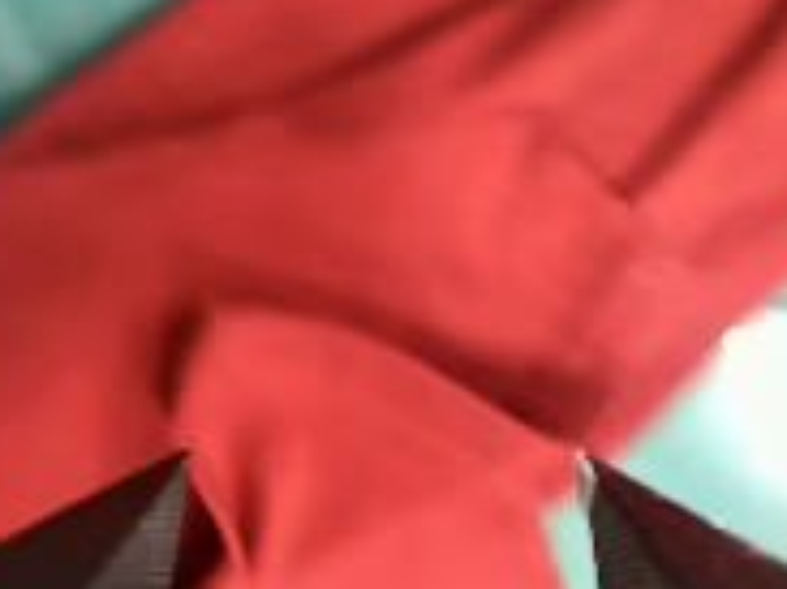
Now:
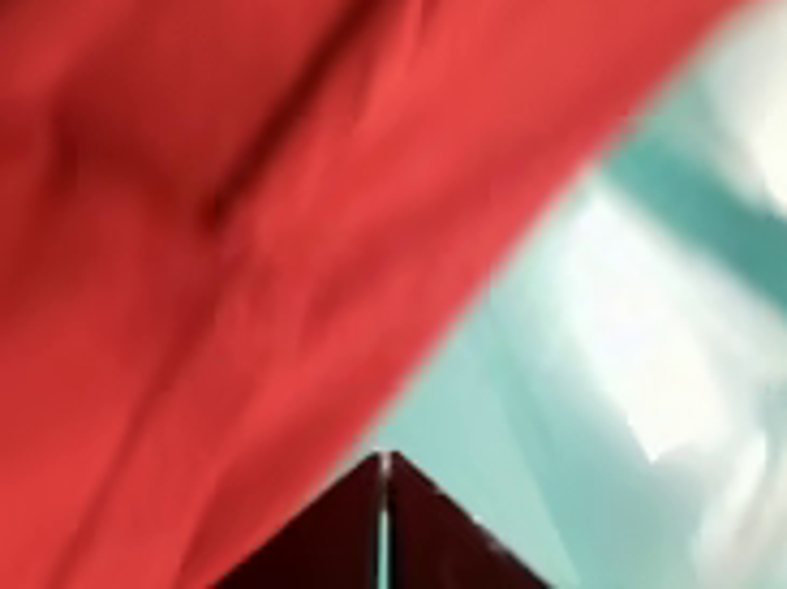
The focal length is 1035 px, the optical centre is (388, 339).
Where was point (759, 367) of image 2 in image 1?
out of view
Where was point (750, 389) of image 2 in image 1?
out of view
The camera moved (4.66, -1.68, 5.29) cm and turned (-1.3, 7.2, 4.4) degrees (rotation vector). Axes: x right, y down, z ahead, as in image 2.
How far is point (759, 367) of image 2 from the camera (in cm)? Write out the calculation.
Same point in image 1: out of view, so can't triangulate
Depth ≈ 46.3 cm
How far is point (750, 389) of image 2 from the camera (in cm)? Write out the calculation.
Same point in image 1: out of view, so can't triangulate
Depth ≈ 46.2 cm
